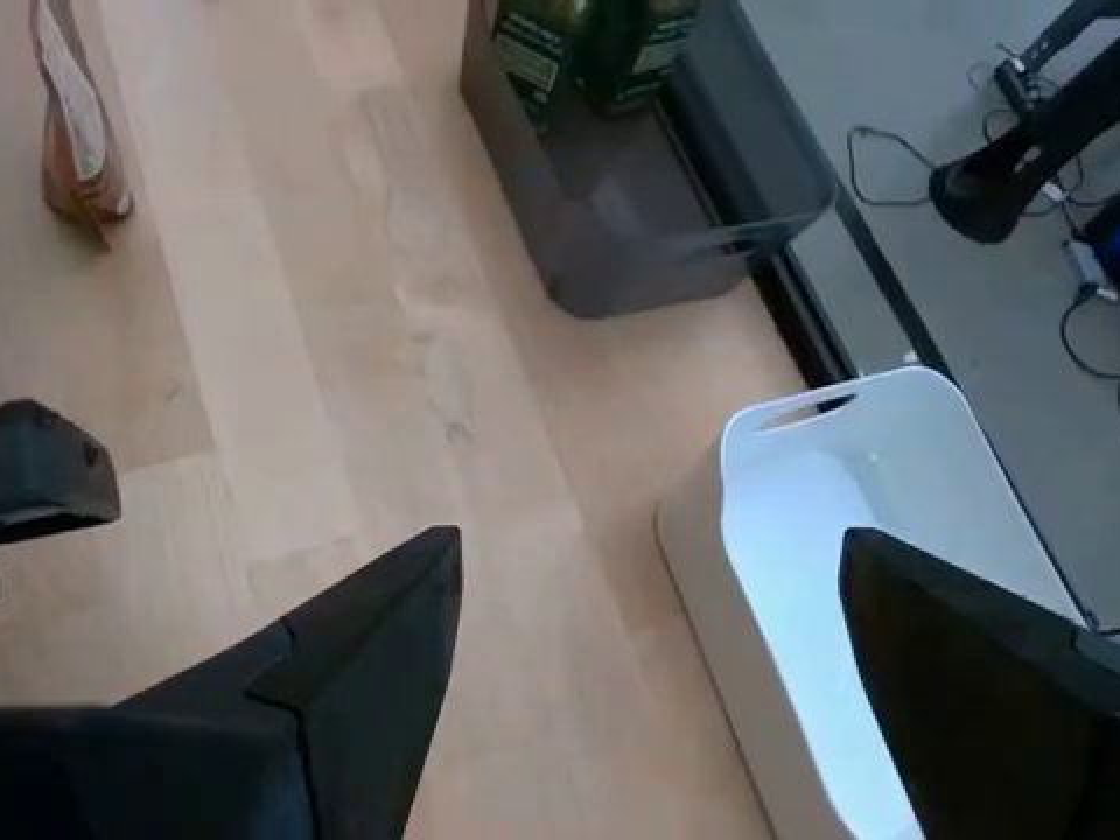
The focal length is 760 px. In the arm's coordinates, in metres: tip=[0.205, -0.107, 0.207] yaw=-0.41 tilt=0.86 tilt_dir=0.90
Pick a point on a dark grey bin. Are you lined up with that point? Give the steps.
Dark grey bin: pixel (645, 197)
Going straight down, the gripper lands at: (446, 710)
Offset right in the picture: about 0.093 m
Offset up in the picture: about 0.283 m
Picture right, in the arm's axes = (cos(yaw), sin(yaw)) = (cos(-0.41), sin(-0.41)) = (0.917, -0.399)
Picture up, in the arm's axes = (-sin(yaw), cos(yaw)) = (0.399, 0.917)
Move = offset right * picture right + offset up * picture up = 0.093 * (0.917, -0.399) + 0.283 * (0.399, 0.917) = (0.198, 0.222) m
Goal = tip + move = (0.205, -0.107) + (0.198, 0.222) = (0.403, 0.115) m
Length of the move = sqrt(0.198^2 + 0.222^2) = 0.297 m
Lined up (within 0.02 m)? 0.297 >= 0.02, so no
